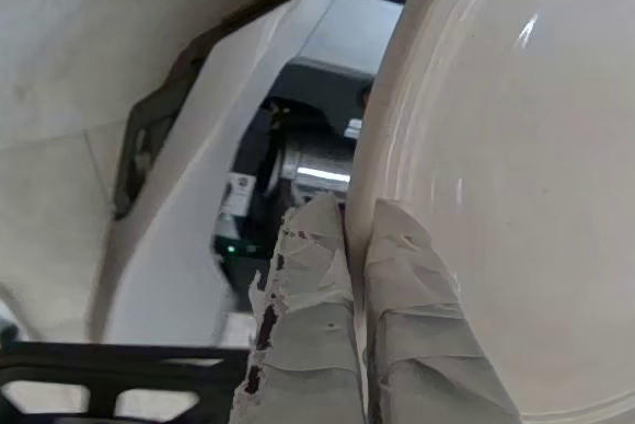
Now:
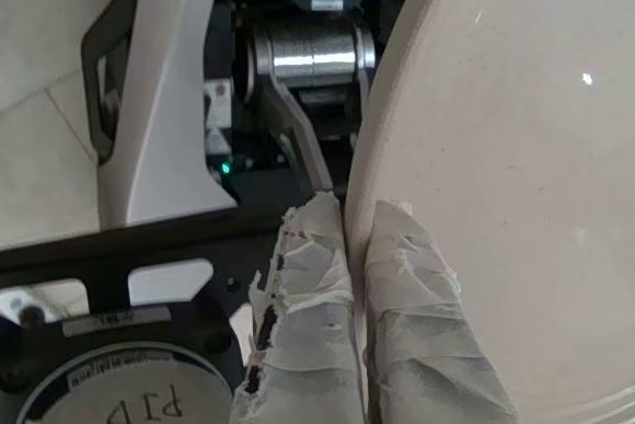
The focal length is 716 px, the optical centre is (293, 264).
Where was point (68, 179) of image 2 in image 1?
[81, 216]
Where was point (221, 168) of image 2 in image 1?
[226, 250]
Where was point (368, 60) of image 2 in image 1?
hidden
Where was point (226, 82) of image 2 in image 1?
[250, 177]
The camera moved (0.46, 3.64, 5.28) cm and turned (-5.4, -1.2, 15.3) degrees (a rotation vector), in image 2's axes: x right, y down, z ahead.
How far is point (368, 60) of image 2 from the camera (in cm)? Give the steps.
Match in image 1: hidden, so can't triangulate
Estimated depth ≈ 84.9 cm
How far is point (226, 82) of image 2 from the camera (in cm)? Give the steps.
Match in image 1: (250, 177)
Lens distortion: small
With the camera's turn undone = (250, 177) rotated by (5.4, 1.2, -15.3) degrees = (234, 121)
Shift in y = 121 - 82 = 39 px
Pixels from centre = 121 - 264 = -143 px
Depth = (focal length * move down - pixels from centre * move ahead) / shift = (716 * 3.64 - (-143) * 5.28) / 39 = (2606.24 - (-755.04)) / 39 = 3361.28 / 39 = 86.2 cm
